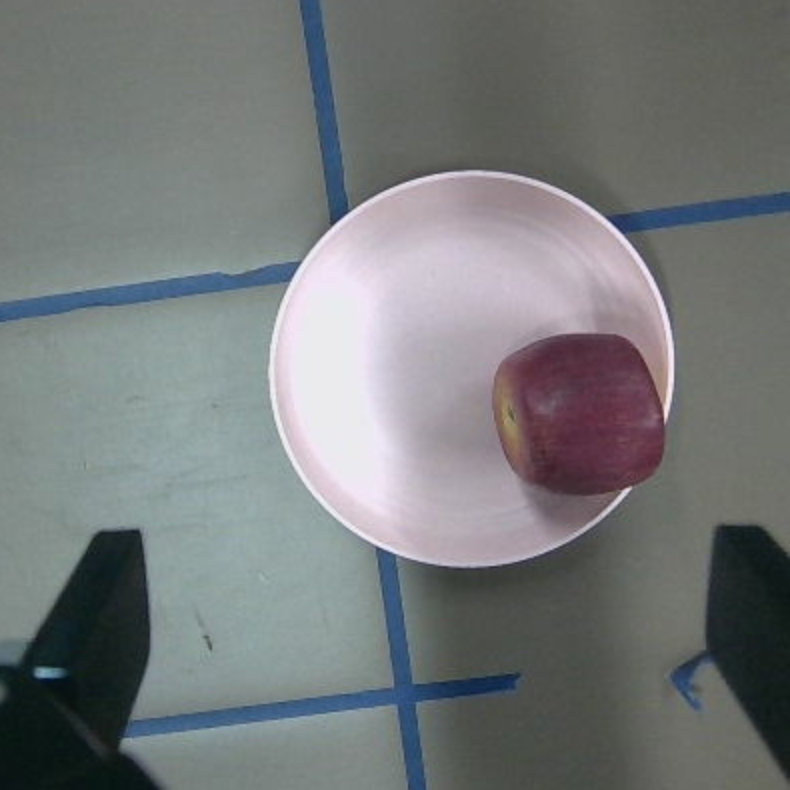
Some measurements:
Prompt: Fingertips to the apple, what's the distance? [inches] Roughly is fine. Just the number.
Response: 10

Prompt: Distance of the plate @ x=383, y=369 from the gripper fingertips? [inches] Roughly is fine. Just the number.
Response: 13

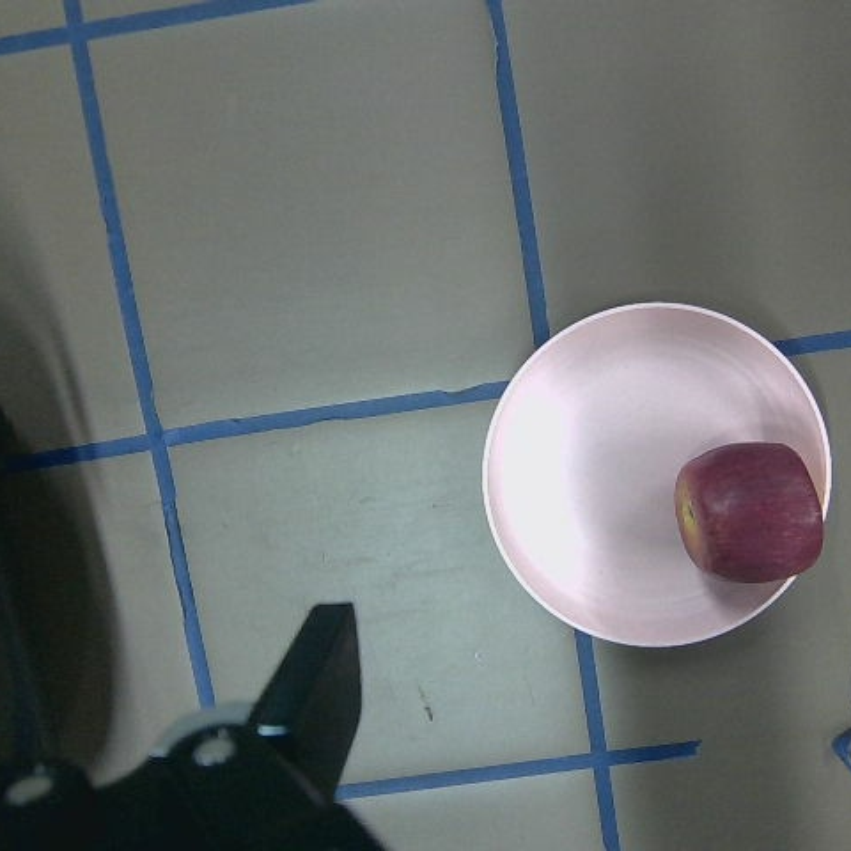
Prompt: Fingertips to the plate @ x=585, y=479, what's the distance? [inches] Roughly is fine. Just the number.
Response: 13

